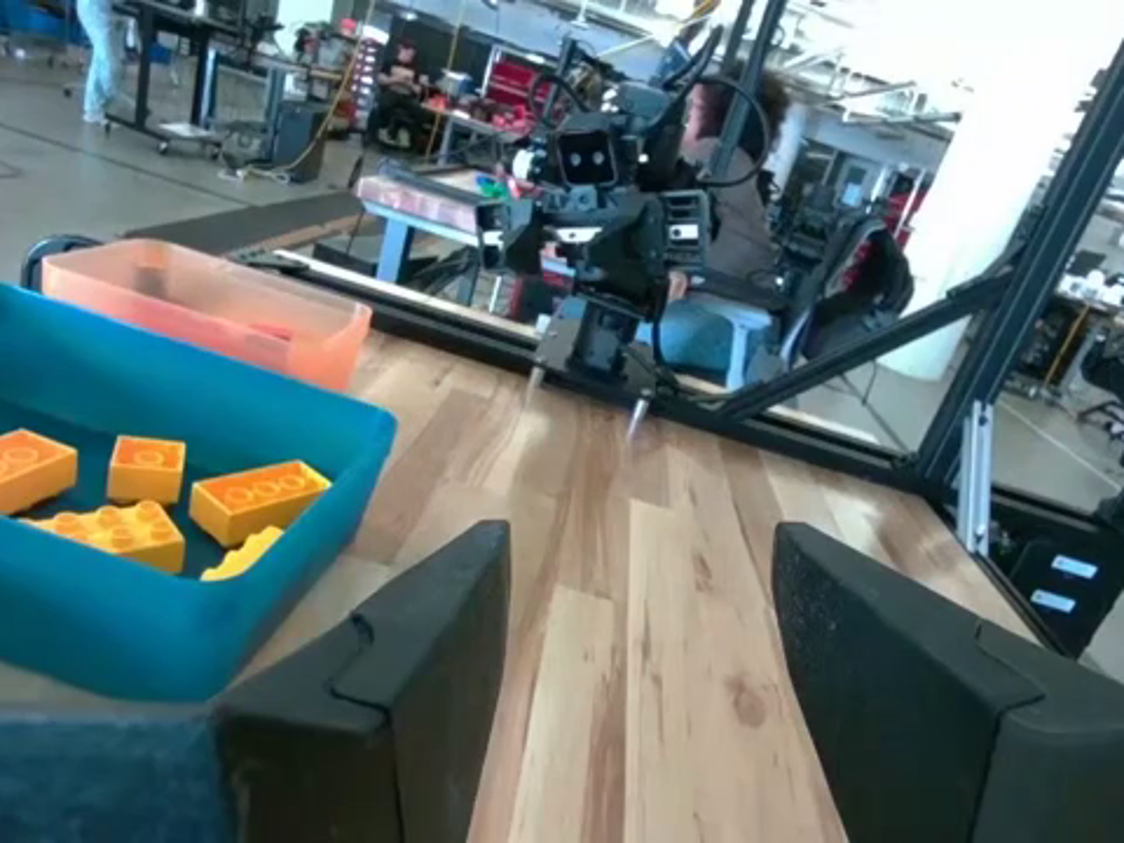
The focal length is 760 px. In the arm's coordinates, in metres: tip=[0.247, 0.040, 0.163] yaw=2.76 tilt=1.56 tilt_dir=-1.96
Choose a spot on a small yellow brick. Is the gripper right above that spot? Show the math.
Small yellow brick: pixel (129, 530)
Spot straight below the gripper: below the picture
Error right in the picture ~ -0.172 m
Error up in the picture ~ 0.196 m
Picture right, in the arm's axes = (cos(yaw), sin(yaw)) = (cos(2.76), sin(2.76)) = (-0.928, 0.372)
Picture up, in the arm's axes = (-sin(yaw), cos(yaw)) = (-0.372, -0.928)
Move = error right * picture right + error up * picture up = -0.172 * (-0.928, 0.372) + 0.196 * (-0.372, -0.928) = (0.087, -0.246) m
Goal = tip + move = (0.247, 0.040) + (0.087, -0.246) = (0.334, -0.206) m
Length of the move = sqrt(0.087**2 + (-0.246)**2) = 0.261 m
Lined up (within 0.02 m)? 0.261 >= 0.02, so no
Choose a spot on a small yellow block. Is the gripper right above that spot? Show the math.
Small yellow block: pixel (244, 502)
Spot straight below the gripper: below the picture
Error right in the picture ~ -0.140 m
Error up in the picture ~ 0.239 m
Picture right, in the arm's axes = (cos(yaw), sin(yaw)) = (cos(2.76), sin(2.76)) = (-0.928, 0.372)
Picture up, in the arm's axes = (-sin(yaw), cos(yaw)) = (-0.372, -0.928)
Move = error right * picture right + error up * picture up = -0.140 * (-0.928, 0.372) + 0.239 * (-0.372, -0.928) = (0.041, -0.274) m
Goal = tip + move = (0.247, 0.040) + (0.041, -0.274) = (0.288, -0.234) m
Length of the move = sqrt(0.041**2 + (-0.274)**2) = 0.277 m
Lined up (within 0.02 m)? 0.277 >= 0.02, so no
